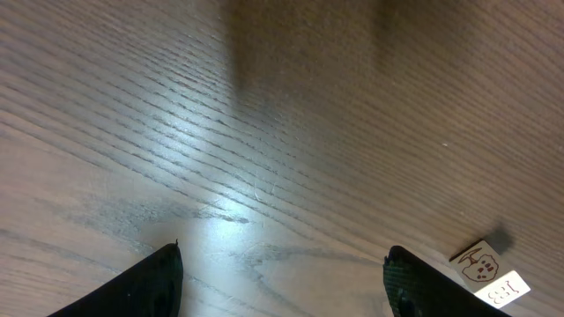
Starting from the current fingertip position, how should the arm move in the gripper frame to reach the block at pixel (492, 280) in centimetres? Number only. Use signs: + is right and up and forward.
[14.1, -8.5, 6.5]

